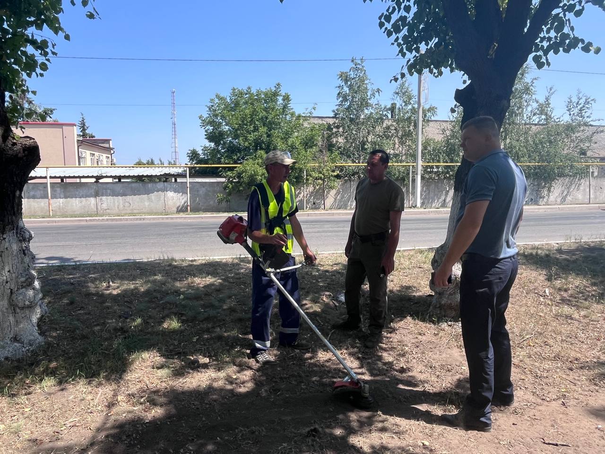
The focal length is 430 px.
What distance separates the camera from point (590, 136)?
81.5 ft

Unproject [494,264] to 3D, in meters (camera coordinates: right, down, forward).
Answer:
(1.22, 0.24, 2.71)

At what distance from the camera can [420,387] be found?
3.36m

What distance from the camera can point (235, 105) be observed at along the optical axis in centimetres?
2141

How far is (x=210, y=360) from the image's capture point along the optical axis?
372cm

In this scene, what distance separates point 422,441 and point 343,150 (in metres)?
23.4

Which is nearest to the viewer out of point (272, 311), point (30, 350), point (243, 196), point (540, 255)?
point (30, 350)

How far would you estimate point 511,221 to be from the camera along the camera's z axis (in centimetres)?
276

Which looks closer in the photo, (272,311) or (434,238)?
(272,311)

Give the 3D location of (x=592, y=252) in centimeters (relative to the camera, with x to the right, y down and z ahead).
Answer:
(480, 43, 708)

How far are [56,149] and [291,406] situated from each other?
3978cm

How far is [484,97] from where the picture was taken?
4293mm

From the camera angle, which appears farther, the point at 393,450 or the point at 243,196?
the point at 243,196

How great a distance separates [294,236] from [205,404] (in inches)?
65.3

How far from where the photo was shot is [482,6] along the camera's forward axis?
4473 millimetres

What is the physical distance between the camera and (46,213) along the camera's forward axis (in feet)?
66.0

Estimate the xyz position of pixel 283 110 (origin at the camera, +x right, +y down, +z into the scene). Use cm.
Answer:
(-93, -581, 2131)

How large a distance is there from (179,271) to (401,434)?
171 inches

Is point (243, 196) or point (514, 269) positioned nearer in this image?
point (514, 269)

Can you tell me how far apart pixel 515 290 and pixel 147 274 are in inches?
193

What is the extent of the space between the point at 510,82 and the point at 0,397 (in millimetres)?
5216

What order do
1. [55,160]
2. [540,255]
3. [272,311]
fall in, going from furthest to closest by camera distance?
[55,160] → [540,255] → [272,311]

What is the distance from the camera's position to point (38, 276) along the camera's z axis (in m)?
5.84
